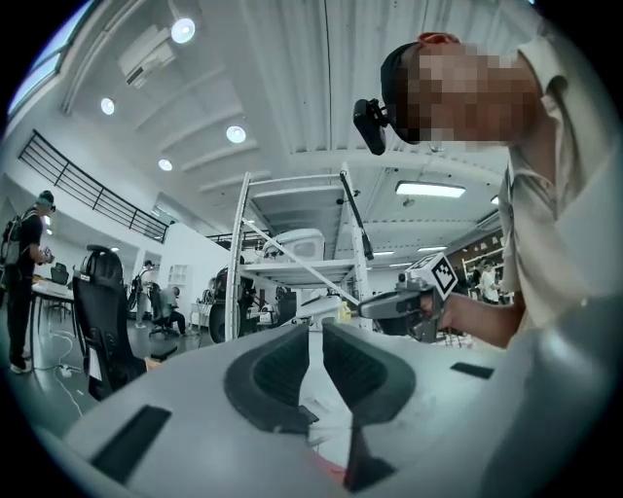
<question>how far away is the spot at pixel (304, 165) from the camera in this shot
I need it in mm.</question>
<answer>~1565 mm</answer>
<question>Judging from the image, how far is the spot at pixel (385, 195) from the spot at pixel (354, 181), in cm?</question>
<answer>~71.8 cm</answer>
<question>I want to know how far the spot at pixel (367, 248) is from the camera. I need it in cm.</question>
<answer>~58.9 cm</answer>
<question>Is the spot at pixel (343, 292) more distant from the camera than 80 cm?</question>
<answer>no</answer>
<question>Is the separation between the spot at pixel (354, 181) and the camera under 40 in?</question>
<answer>no</answer>
